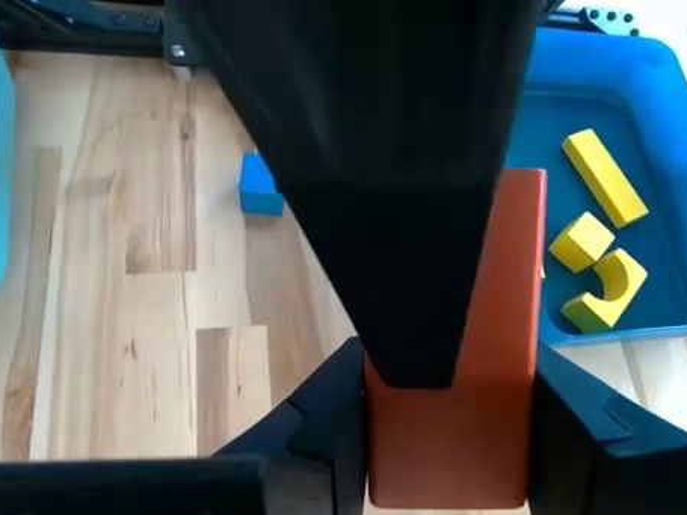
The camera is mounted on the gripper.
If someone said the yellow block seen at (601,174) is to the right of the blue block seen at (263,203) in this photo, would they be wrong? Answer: No.
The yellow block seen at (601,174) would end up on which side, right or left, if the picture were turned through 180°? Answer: Left.
